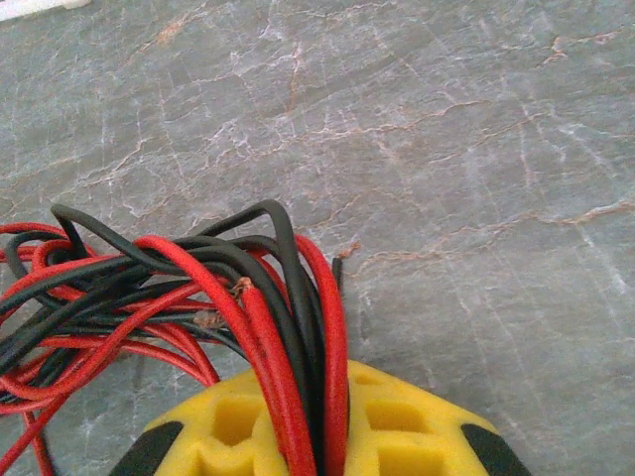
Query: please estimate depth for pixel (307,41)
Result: I'd estimate 184 millimetres.
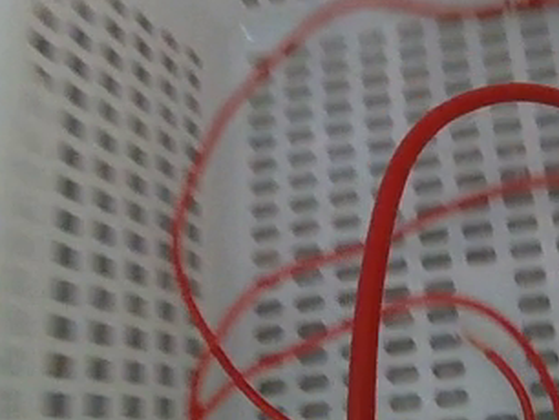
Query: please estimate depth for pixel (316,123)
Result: I'd estimate 280 millimetres.
